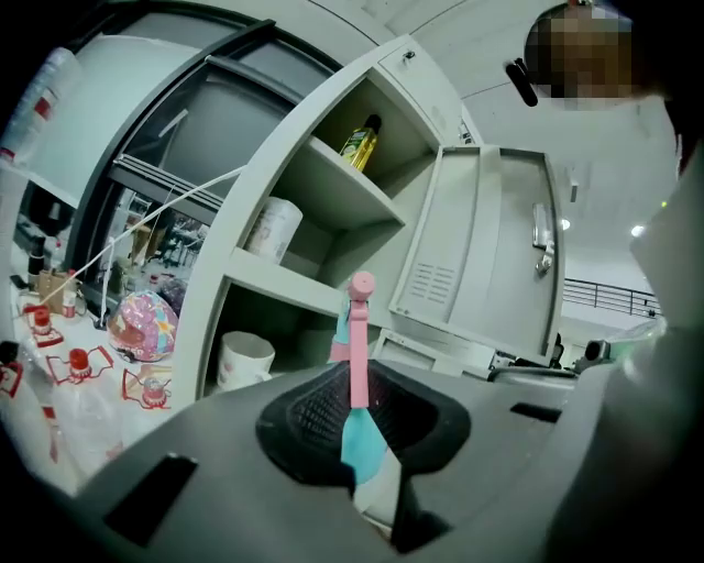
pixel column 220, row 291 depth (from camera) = 148 mm
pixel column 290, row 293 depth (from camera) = 183 mm
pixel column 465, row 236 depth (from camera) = 253 mm
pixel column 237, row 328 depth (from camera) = 476 mm
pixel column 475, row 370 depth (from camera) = 196 mm
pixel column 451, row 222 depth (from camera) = 276 mm
